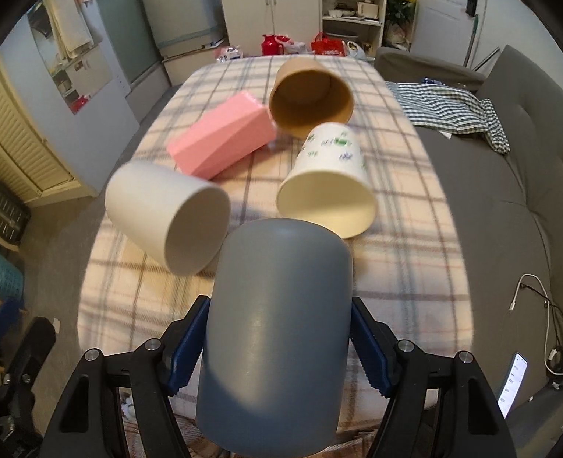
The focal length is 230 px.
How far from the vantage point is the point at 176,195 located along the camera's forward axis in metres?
0.129

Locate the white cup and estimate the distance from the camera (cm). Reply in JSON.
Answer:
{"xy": [169, 217], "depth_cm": 12.3}

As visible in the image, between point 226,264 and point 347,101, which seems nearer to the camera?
point 226,264

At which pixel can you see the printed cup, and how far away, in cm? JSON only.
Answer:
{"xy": [328, 184], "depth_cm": 13.9}

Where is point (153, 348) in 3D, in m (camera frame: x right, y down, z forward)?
(-0.048, 0.044, 0.066)

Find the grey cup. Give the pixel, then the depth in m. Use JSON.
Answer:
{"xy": [276, 335], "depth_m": 0.077}

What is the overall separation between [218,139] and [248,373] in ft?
0.566

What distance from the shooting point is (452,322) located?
0.138 m

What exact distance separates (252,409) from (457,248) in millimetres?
214

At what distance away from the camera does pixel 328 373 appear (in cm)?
7.7

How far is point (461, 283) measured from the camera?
0.153 m

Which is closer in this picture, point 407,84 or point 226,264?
point 226,264

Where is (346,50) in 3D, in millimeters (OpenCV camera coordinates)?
(481, -1329, 1243)

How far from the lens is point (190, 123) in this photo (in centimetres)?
28.2

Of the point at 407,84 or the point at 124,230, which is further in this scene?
the point at 407,84

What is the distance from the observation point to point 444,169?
480mm

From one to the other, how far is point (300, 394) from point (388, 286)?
122 millimetres

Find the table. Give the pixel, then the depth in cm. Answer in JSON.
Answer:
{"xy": [409, 287], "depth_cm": 15.8}

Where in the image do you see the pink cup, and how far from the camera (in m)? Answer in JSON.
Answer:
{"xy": [225, 136], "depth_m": 0.177}

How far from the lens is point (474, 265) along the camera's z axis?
0.354 m

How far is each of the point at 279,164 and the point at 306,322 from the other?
180 millimetres

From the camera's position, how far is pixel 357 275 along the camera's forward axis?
168 millimetres
